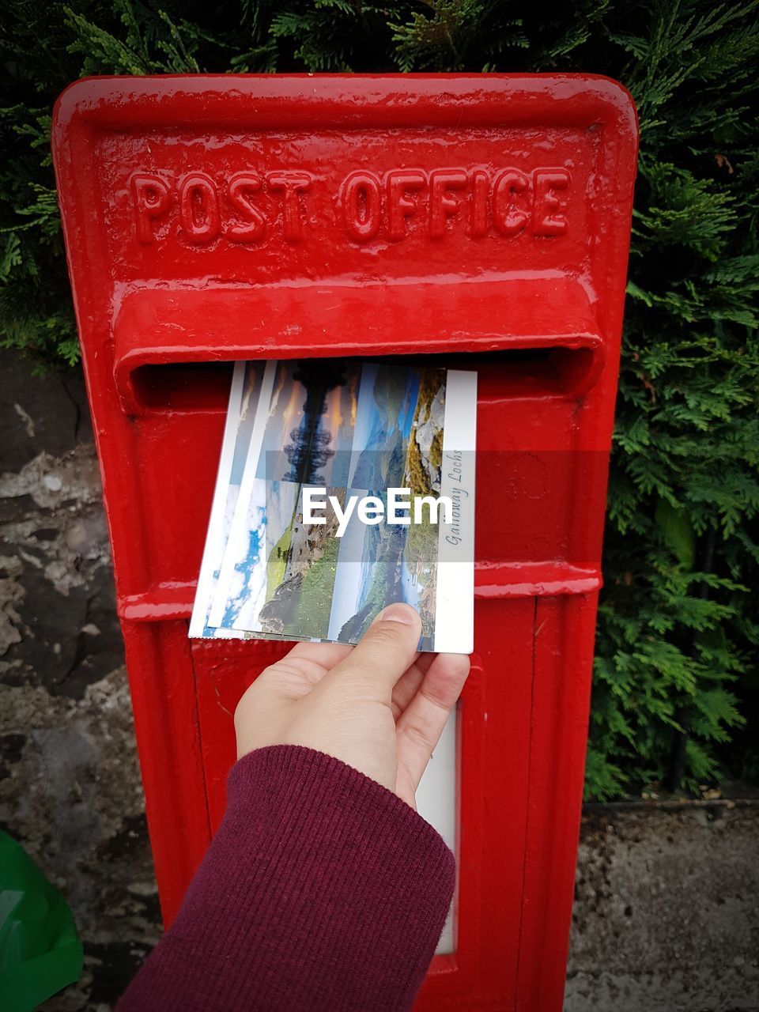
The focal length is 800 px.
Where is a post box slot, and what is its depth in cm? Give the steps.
Location: (364, 329)
Edge pixels: (118, 341), (595, 325)
Apparent size = √((595 − 118)² + (341 − 325)²) = 477 px
Actual size ≈ 20.2 cm
Distance = focal length × actual size / apparent size = 800 × 20.2 / 477 = 33.9 cm
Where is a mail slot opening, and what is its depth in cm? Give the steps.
Location: (491, 375)
Edge pixels: (134, 387), (596, 367)
Apparent size = √((596 − 134)² + (387 − 367)²) = 462 px
Actual size ≈ 21.9 cm
Distance = focal length × actual size / apparent size = 800 × 21.9 / 462 = 37.9 cm
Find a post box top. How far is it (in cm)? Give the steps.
Location: (344, 212)
Edge pixels: (65, 220), (628, 208)
Apparent size = √((628 − 65)² + (220 − 208)²) = 563 px
Actual size ≈ 23.8 cm
Distance = focal length × actual size / apparent size = 800 × 23.8 / 563 = 33.8 cm
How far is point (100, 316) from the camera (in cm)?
34.5
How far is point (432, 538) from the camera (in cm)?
37.9
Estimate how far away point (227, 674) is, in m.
0.412
